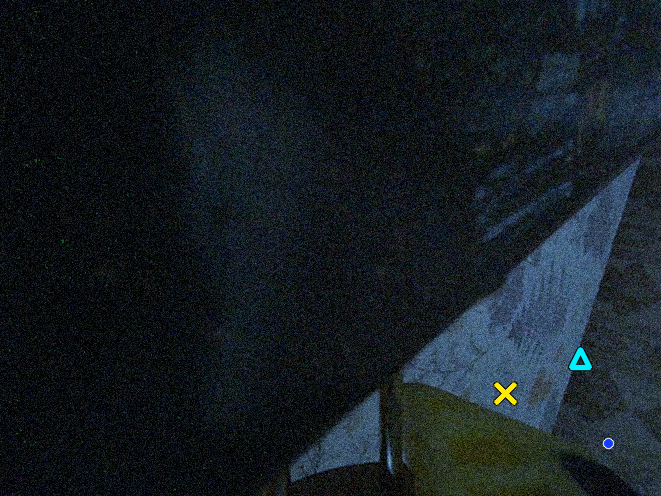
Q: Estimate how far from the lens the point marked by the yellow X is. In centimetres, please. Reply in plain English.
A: 34.1 cm from the camera.
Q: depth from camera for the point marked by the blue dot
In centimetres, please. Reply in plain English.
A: That's 51.6 cm.
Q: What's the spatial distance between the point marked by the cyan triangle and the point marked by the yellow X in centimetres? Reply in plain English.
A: About 28.7 cm.
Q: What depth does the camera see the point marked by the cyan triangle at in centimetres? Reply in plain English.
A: Estimated at 55.7 cm.
